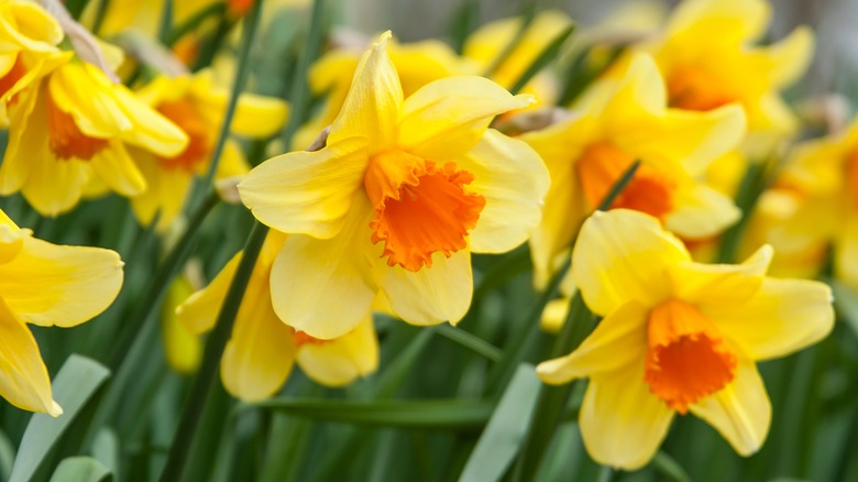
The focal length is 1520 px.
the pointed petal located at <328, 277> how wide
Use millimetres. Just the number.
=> 25
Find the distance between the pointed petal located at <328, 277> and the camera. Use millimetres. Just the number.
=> 367
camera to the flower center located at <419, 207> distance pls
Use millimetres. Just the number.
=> 372
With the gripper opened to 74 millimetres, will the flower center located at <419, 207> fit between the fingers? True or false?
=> True
